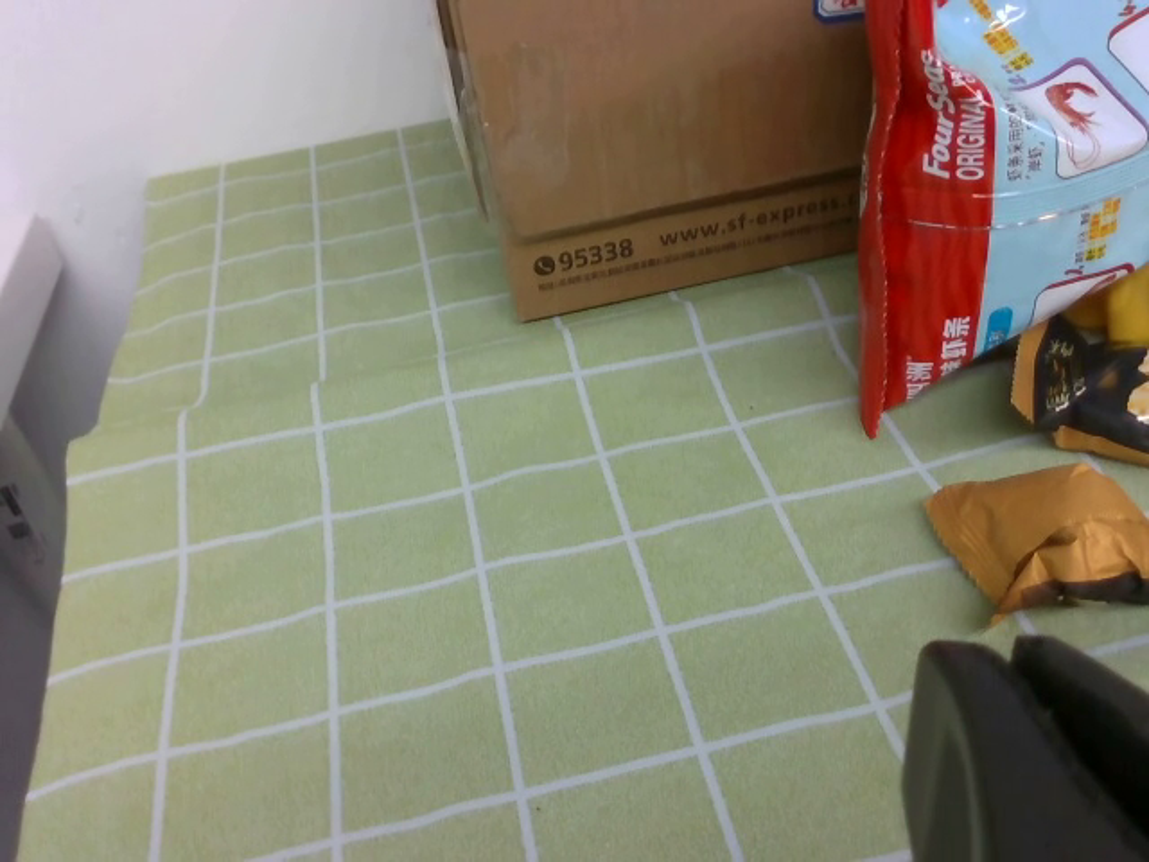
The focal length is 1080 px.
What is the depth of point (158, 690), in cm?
32.3
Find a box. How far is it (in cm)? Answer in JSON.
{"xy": [659, 144], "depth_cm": 39.3}
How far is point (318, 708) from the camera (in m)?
0.311
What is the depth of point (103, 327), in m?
0.622
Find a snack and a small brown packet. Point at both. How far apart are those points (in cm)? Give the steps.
Snack: at (1008, 189), depth ≈ 30.7 cm
Small brown packet: at (1047, 537), depth ≈ 28.7 cm
Gap in the image plane ≈ 9.6 cm
Depth gap = 30.7 - 28.7 = 2.0 cm
Distance = √(gap in the image plane² + depth gap²) = √(9.6² + 2.0²) = 9.8 cm
